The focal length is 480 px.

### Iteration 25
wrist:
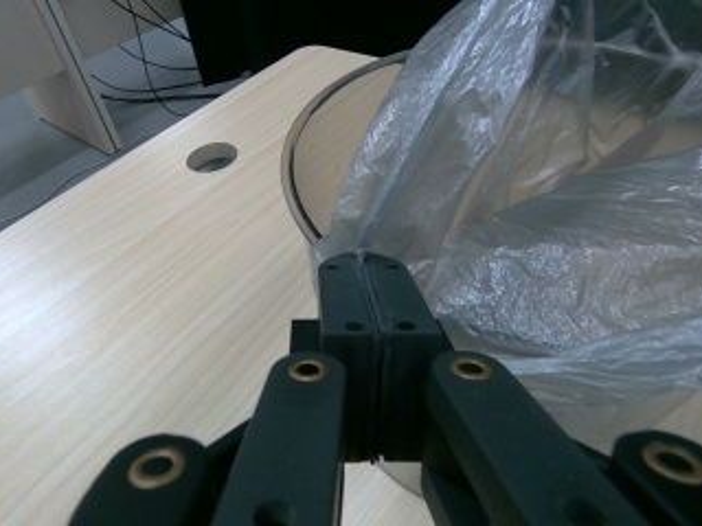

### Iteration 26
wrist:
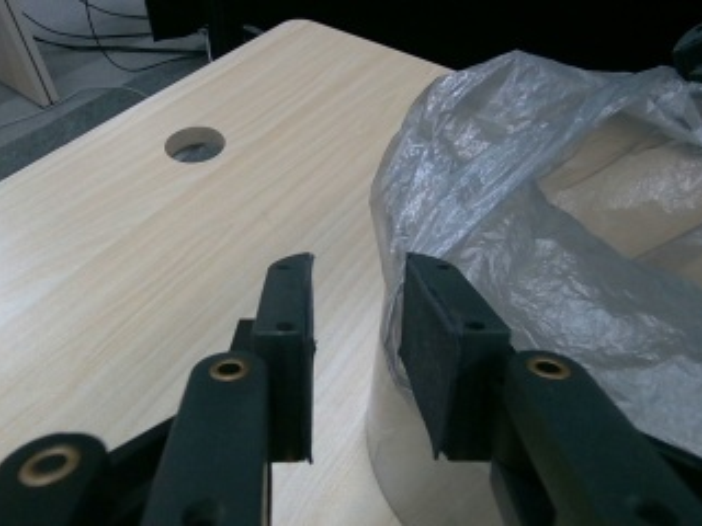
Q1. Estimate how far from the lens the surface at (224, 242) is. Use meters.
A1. 0.325

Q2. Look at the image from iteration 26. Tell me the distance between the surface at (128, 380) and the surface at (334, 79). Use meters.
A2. 0.343

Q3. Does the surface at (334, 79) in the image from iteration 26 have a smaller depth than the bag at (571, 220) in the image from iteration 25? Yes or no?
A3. no

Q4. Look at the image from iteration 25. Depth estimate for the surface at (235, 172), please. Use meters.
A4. 0.431

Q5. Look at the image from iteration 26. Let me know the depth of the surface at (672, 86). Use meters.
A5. 0.173

